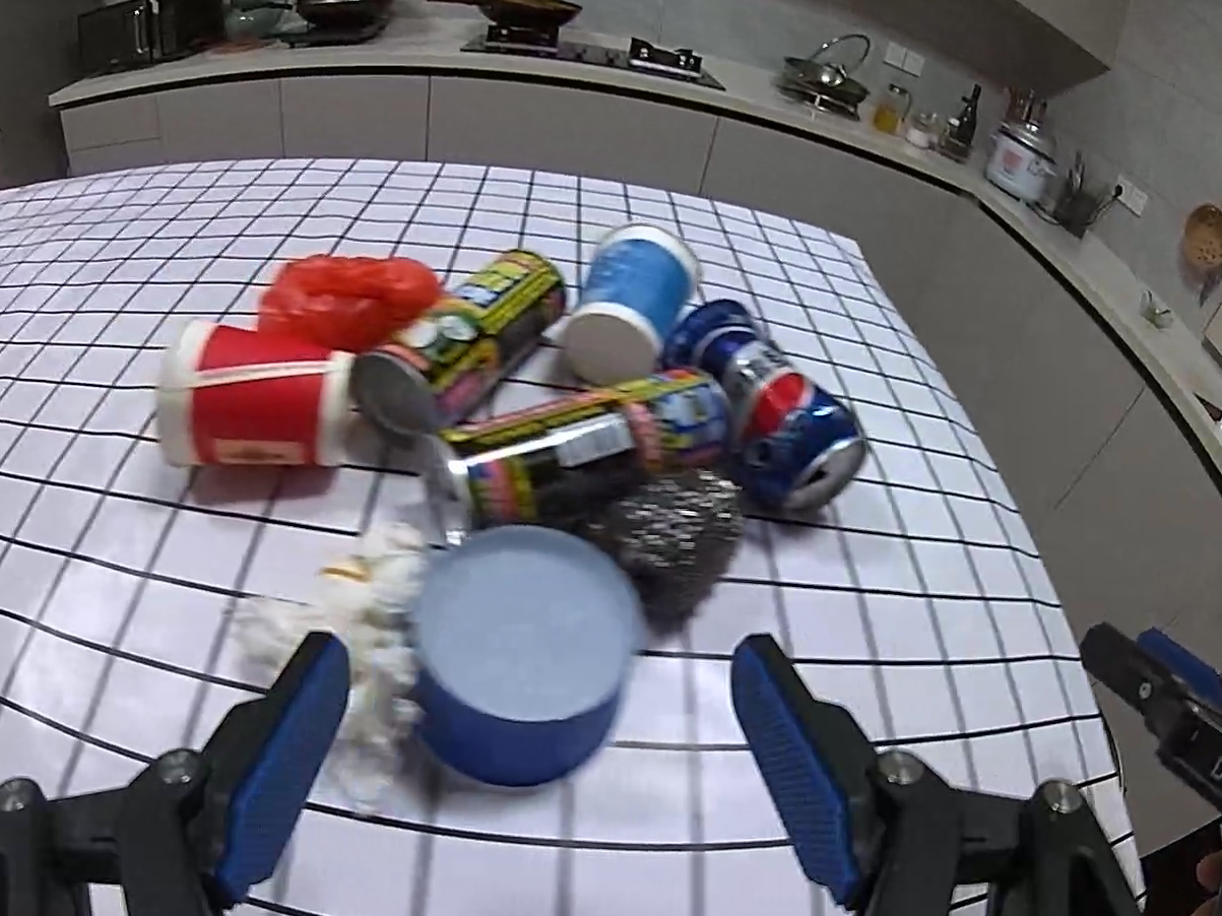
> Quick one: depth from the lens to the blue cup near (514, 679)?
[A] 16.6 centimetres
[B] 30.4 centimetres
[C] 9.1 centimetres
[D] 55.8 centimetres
A
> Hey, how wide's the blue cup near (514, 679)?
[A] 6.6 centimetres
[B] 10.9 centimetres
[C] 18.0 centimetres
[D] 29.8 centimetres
A
